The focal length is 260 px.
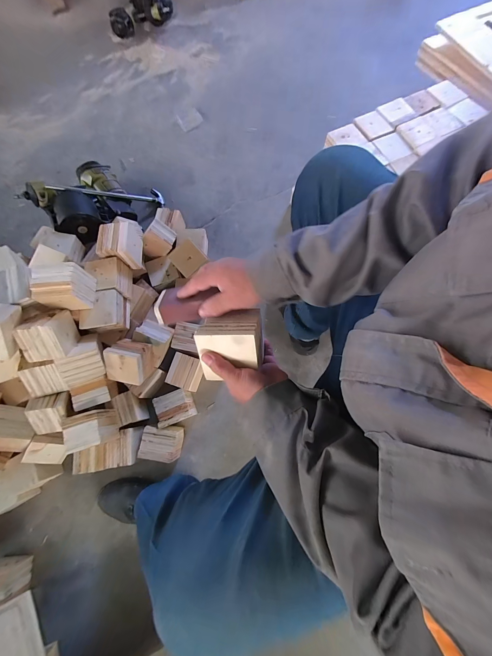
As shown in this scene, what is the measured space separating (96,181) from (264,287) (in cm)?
93.1

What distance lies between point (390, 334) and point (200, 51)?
69.98 inches

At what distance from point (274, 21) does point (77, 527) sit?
2281 millimetres

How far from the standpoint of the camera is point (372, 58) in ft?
4.036

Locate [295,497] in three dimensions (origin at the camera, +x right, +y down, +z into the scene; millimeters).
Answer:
(59, 203, 316)

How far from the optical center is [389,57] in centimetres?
123.1

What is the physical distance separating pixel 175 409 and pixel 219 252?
55.4 cm

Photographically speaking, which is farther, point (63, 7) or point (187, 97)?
point (63, 7)

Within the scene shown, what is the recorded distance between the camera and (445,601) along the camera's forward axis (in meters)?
0.139

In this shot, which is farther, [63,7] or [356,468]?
[63,7]

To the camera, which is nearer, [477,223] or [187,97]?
[477,223]

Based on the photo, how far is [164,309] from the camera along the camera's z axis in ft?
1.391

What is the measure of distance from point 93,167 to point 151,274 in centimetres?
48.7

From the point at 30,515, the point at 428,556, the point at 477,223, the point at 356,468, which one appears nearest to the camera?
the point at 428,556

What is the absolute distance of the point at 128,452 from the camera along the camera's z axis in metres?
0.725

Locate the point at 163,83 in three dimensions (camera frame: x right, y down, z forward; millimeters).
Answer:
(-380, -1122, 1213)

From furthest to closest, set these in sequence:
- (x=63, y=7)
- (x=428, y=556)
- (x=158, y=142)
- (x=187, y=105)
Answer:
1. (x=63, y=7)
2. (x=187, y=105)
3. (x=158, y=142)
4. (x=428, y=556)

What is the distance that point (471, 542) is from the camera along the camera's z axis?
12.6cm

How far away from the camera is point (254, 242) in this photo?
3.260ft

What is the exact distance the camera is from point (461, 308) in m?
0.220

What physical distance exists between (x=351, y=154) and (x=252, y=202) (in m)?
0.597

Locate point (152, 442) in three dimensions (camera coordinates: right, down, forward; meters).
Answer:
(-0.259, 0.317, 0.731)

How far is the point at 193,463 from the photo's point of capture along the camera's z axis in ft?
2.530
